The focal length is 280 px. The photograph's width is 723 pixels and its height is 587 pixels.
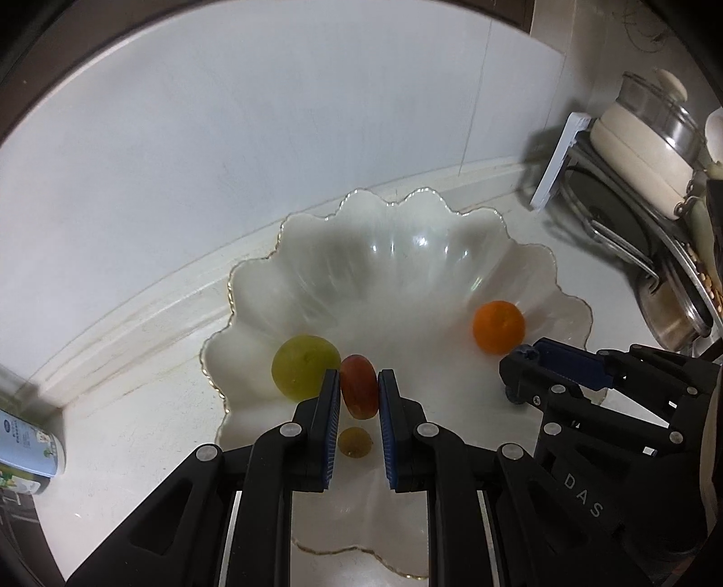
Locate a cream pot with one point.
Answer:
(641, 153)

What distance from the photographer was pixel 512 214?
0.329 meters

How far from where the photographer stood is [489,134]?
0.257 meters

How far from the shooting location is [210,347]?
15.5cm

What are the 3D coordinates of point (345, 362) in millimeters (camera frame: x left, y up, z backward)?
(6, -25, -123)

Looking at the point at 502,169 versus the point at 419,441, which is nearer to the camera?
the point at 419,441

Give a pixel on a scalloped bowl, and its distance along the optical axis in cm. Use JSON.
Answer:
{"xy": [316, 280], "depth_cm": 22.9}

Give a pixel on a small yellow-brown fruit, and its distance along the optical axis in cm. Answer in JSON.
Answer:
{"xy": [355, 443], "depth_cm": 16.9}

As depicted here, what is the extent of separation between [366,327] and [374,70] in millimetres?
208

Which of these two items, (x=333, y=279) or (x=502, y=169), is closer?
(x=333, y=279)

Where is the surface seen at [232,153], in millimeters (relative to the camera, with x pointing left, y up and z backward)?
(85, 103, -153)

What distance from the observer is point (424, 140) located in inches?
8.92

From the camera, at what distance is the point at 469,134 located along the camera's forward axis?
24.4 cm

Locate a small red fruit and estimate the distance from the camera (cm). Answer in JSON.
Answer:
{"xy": [359, 392], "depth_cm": 11.3}

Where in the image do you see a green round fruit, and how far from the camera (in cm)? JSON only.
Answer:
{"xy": [303, 367], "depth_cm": 16.9}

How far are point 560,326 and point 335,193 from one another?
0.227 metres

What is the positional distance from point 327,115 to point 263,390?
0.662 ft

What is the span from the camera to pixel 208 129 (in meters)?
0.129

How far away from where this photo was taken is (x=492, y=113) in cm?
22.8

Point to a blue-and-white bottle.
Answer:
(27, 446)

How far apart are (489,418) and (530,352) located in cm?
8.2

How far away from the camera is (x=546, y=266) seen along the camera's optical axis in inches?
7.83

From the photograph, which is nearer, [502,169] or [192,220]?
[192,220]
